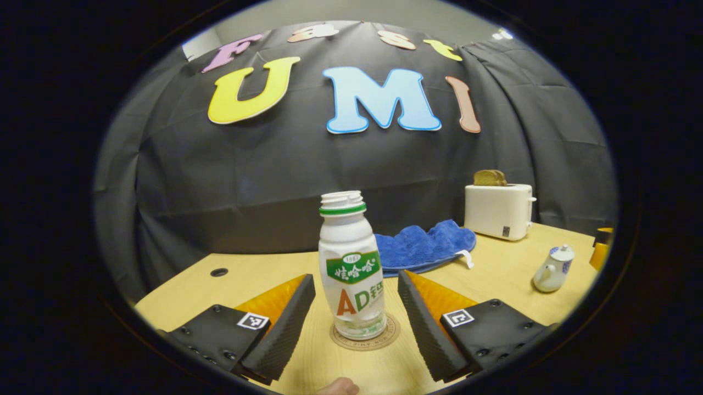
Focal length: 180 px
Depth-wise, which is further back, the point at (382, 141) or the point at (259, 140)?
The point at (382, 141) is deeper.
In the actual world, the point at (256, 206) is how far from the point at (358, 151) (m)?
About 0.320 m.
Out of the point at (418, 164) and the point at (503, 212), which is closer in?
That's the point at (503, 212).
Say which is more distant from the camera: the point at (358, 151) or the point at (430, 214).
Probably the point at (430, 214).
What's the camera's distance to the point at (256, 206) (m)?
About 0.420 m.
